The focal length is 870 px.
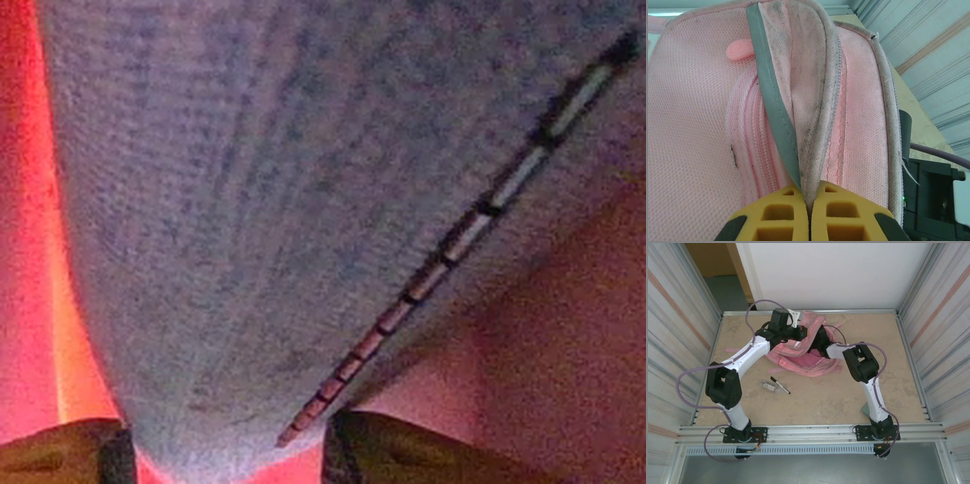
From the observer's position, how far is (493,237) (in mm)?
69

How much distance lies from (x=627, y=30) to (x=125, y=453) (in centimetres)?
6.4

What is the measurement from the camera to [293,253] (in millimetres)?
68

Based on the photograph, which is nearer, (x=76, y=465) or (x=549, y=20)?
(x=549, y=20)

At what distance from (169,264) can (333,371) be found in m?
0.021

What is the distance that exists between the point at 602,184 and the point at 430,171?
0.048 feet

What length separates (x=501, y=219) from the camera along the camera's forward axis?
0.219 feet

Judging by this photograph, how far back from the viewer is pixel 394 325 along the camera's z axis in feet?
0.261

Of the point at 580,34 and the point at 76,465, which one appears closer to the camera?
the point at 580,34

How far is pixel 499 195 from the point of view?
64mm

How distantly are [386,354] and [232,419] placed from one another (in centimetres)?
1.8

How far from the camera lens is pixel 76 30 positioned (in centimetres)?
6.3

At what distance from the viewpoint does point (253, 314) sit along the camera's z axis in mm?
75

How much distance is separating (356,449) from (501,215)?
0.097ft

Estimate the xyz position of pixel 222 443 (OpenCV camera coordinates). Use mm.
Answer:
(-11, 21, 96)

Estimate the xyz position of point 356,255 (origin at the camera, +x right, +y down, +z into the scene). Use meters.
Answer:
(0.002, 0.001, 0.068)

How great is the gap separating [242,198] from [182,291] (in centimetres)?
1.4

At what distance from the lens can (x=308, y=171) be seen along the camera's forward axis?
6.1 centimetres

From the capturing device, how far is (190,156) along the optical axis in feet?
0.204

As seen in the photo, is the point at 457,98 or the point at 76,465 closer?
the point at 457,98

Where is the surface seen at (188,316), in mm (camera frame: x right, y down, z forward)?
(-12, 7, 77)
